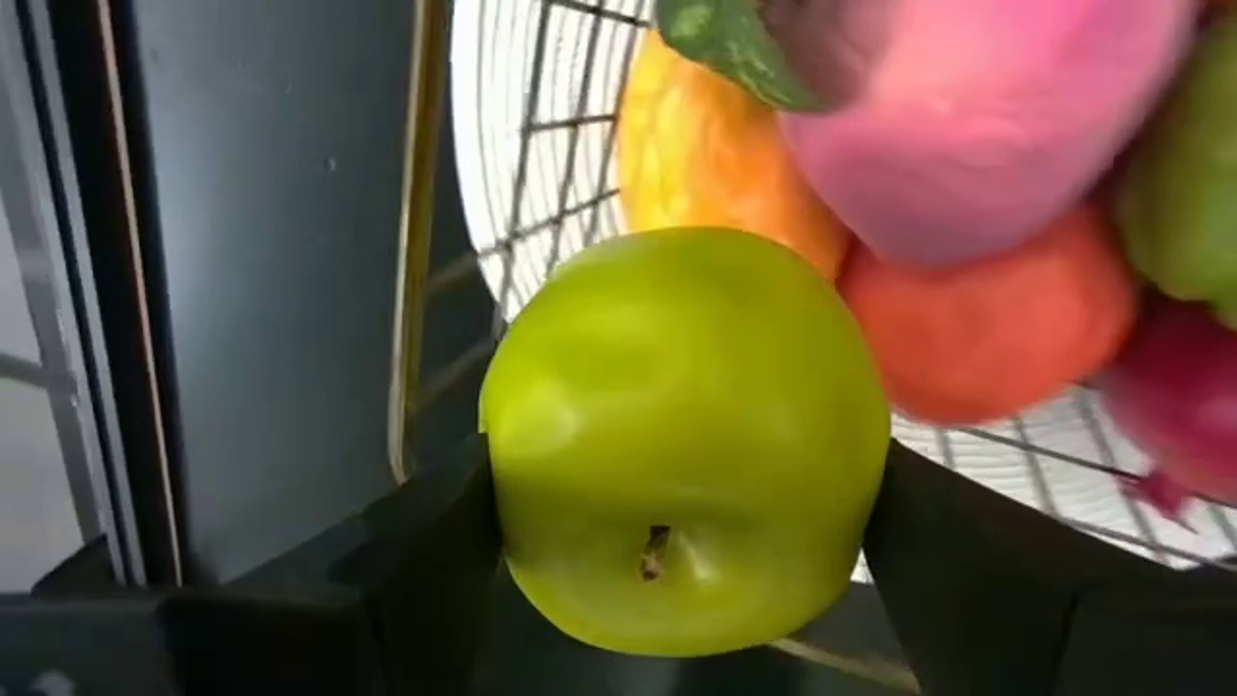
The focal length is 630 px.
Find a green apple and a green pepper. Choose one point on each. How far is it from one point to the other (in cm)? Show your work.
Green apple: at (685, 408), depth ≈ 8.2 cm
Green pepper: at (1174, 211), depth ≈ 13.0 cm
Offset in the image plane ≈ 11.4 cm
Depth offset = 13.0 − 8.2 = 4.8 cm
Total distance = √(offset in the image plane² + depth offset²) = √(11.4² + 4.8²) = 12.4 cm
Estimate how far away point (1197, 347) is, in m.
0.158
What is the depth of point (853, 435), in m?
0.088
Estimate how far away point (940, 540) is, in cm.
7.9
